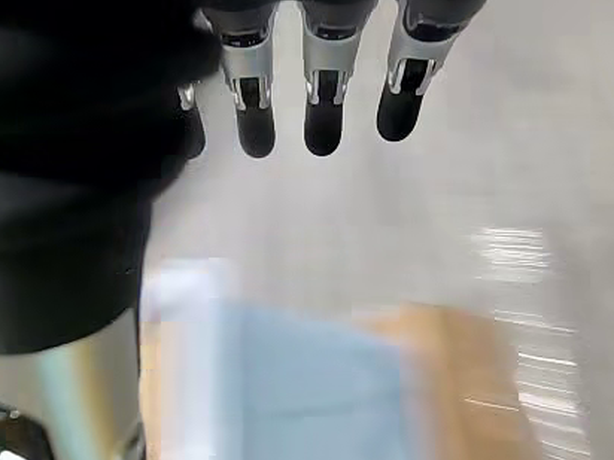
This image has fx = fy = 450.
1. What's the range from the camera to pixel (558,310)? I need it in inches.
20.6 in
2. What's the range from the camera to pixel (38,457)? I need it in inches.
3.2 in
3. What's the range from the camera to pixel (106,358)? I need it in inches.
3.1 in
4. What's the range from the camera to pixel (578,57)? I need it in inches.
20.9 in
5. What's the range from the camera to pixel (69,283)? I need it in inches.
2.6 in
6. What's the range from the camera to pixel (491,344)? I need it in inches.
22.7 in
